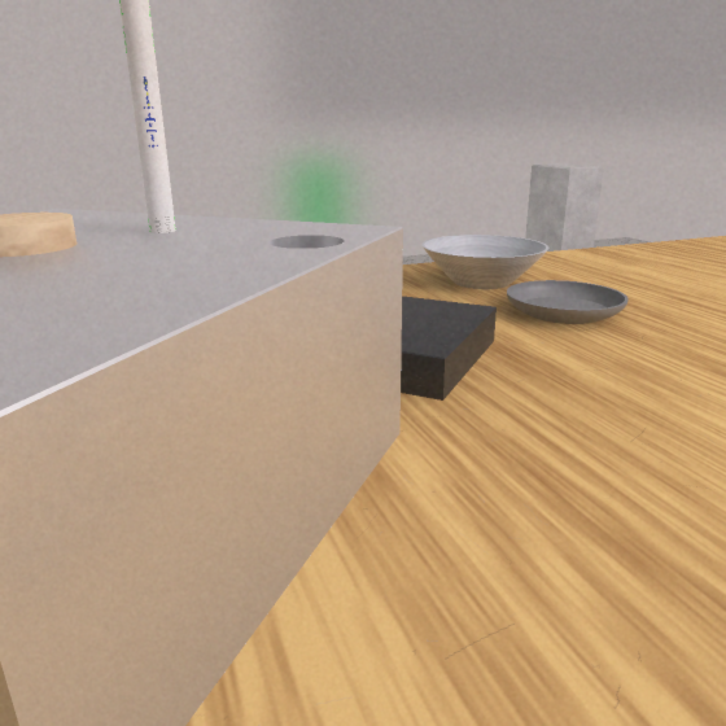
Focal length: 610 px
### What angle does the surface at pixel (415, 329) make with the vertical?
~90 deg

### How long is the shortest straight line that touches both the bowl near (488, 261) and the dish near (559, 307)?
~1.4 centimetres

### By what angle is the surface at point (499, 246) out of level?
~50 deg

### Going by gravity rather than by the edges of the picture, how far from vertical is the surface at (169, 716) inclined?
~0 deg

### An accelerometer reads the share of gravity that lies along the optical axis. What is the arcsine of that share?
~21 deg

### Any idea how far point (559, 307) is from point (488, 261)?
~5.4 centimetres

